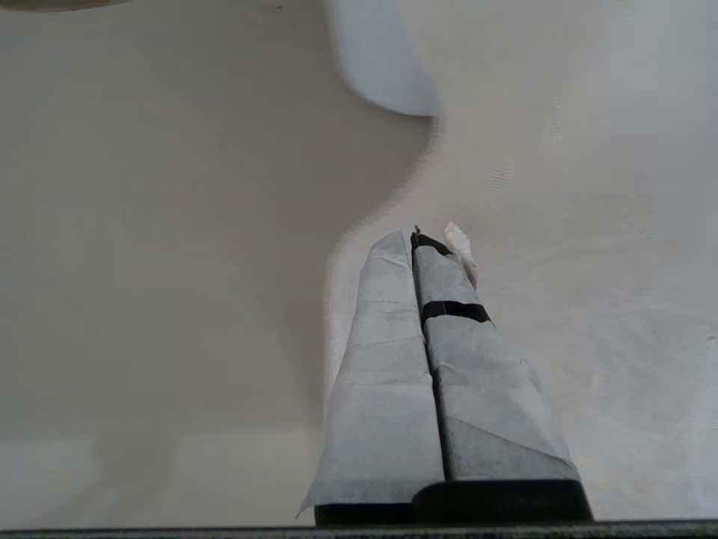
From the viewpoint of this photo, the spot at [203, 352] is 251 millimetres away.
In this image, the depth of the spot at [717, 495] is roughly 190 millimetres.
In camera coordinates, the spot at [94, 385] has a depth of 251 millimetres.
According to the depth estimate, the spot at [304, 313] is 252 millimetres from the camera.
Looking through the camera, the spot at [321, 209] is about 257 millimetres away.
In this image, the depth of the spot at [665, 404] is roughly 190 millimetres.
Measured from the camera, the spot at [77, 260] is 258 millimetres away.
